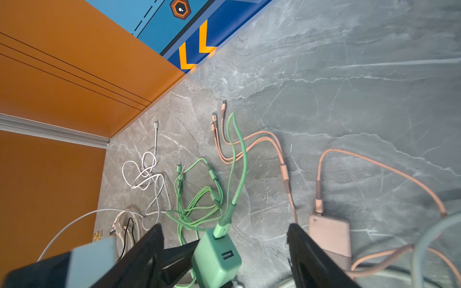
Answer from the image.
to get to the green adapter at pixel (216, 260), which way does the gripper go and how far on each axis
left by 0.6 cm, down by 6.4 cm, forward by 1.9 cm
